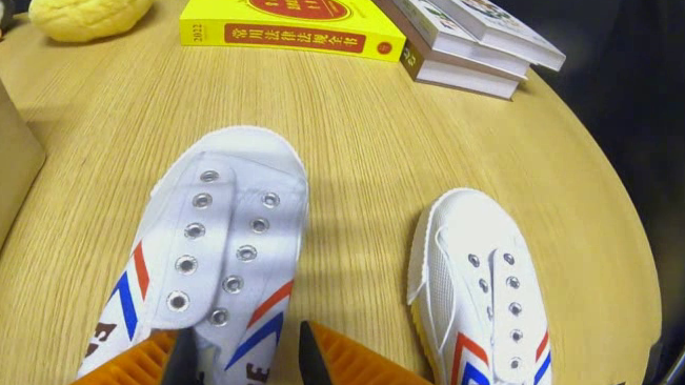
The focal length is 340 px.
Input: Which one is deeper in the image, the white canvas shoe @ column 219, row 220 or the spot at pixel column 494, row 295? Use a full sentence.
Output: Of the two, the spot at pixel column 494, row 295 and the white canvas shoe @ column 219, row 220, the farther is the spot at pixel column 494, row 295.
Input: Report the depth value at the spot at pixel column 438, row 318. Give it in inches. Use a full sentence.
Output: The depth of the spot at pixel column 438, row 318 is 6.3 inches.
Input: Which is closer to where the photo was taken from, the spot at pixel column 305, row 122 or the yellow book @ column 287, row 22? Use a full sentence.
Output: The spot at pixel column 305, row 122 and the yellow book @ column 287, row 22 differ in depth, and the closer of them is the spot at pixel column 305, row 122.
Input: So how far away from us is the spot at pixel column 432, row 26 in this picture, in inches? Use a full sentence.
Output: Measured from the camera, the spot at pixel column 432, row 26 is 14.2 inches away.
